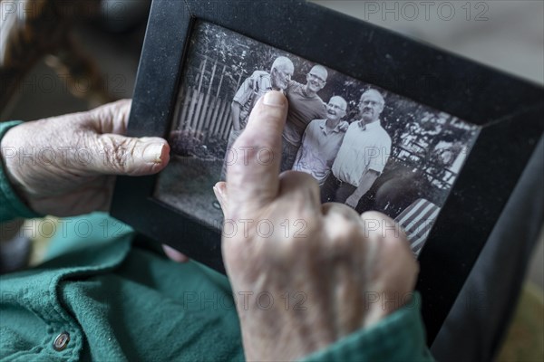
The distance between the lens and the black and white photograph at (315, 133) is 44 cm.
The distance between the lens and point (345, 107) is 43 cm.
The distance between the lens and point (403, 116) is 42 cm.
